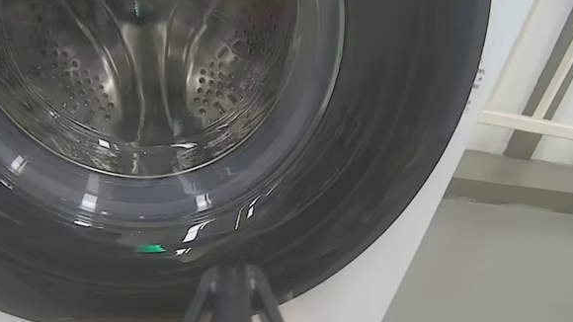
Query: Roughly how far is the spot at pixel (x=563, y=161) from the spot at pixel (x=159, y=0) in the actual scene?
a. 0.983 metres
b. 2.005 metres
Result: b.
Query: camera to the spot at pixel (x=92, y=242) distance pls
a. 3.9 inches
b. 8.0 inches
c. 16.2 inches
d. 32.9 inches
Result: c.
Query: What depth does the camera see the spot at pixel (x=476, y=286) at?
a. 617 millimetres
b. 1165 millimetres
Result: b.
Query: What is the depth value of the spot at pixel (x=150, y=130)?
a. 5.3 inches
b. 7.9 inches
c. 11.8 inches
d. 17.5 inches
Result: d.
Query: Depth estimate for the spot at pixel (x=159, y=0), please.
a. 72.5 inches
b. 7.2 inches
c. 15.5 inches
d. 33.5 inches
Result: c.
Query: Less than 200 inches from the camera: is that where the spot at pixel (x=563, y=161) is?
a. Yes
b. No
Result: a.
